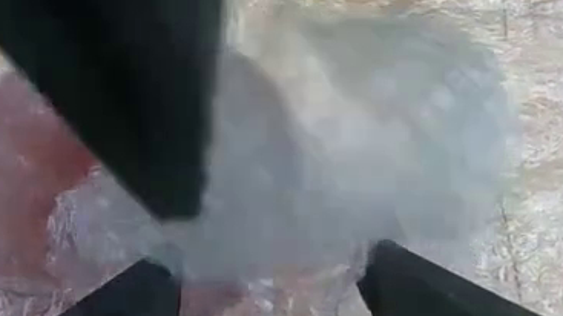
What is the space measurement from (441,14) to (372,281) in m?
0.20

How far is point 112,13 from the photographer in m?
0.07

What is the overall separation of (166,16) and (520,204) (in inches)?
7.41

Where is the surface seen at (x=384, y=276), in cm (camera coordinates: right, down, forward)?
(1.9, 2.3, 9.7)

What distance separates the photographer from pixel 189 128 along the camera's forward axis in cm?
9.2

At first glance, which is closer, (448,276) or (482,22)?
(448,276)

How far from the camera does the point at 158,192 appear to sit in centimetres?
9.9

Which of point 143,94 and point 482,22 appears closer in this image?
point 143,94

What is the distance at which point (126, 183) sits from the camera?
97mm

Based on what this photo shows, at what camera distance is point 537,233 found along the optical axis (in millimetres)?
213

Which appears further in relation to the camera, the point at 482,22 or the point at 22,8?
the point at 482,22

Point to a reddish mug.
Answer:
(17, 203)

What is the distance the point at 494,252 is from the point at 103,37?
0.18m

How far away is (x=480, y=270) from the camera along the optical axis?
0.20m

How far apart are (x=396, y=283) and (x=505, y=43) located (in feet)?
0.67

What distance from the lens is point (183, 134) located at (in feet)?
0.30

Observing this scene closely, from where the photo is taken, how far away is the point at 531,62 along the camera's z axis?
9.95 inches

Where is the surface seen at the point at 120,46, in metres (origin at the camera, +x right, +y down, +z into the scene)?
(-0.026, -0.018, 0.078)
